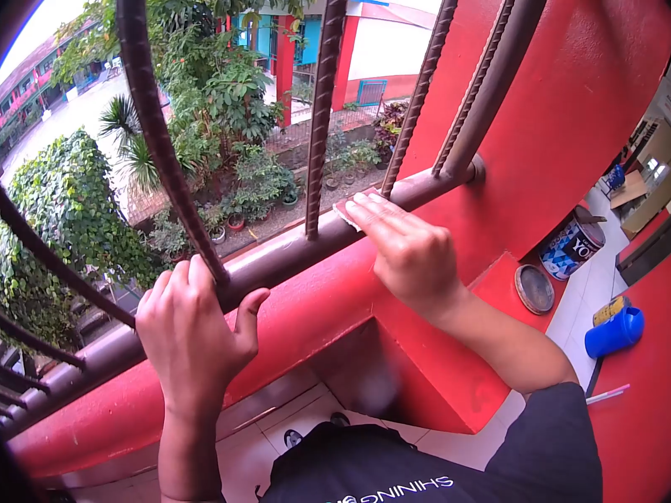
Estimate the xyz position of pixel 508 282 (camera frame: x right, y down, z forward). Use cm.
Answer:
(29.6, 5.4, 36.9)

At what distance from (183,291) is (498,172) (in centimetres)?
46.5

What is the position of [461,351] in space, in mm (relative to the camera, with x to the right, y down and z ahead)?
(168, 136, 299)

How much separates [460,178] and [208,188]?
19.061 ft

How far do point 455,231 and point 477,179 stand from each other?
0.468 ft

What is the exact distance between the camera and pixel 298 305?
0.318m

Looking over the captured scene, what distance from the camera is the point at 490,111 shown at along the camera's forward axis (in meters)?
0.246

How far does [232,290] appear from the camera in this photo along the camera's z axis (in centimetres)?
22.3

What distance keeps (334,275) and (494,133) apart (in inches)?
13.50

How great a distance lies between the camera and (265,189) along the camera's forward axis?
4856mm

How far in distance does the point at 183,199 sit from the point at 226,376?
0.497 feet

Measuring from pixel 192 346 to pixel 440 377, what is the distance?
0.281 metres

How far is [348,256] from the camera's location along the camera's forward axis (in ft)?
1.203

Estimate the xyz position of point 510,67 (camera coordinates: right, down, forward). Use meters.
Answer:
(0.200, -0.218, 0.191)

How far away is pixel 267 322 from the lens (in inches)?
11.96

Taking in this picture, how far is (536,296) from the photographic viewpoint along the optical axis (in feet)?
1.113

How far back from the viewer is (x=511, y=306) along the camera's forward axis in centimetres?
35.5

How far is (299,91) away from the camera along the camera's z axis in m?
4.405
